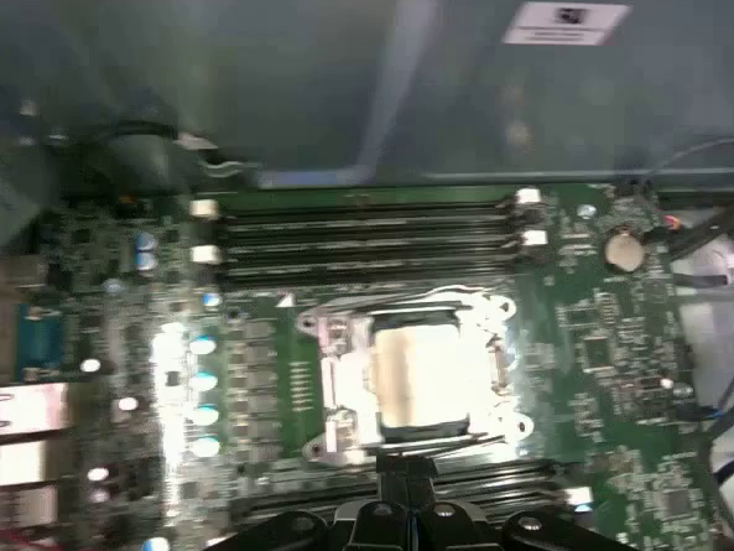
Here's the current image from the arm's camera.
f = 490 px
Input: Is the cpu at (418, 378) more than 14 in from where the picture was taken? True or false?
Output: false
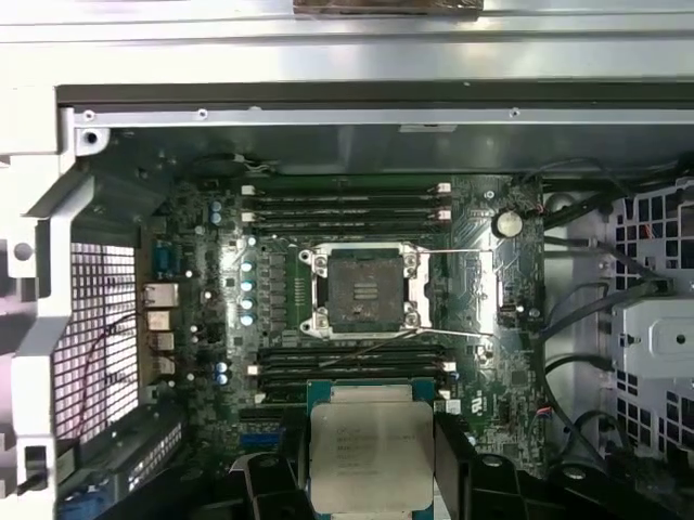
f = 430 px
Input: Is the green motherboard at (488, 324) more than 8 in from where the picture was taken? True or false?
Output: true
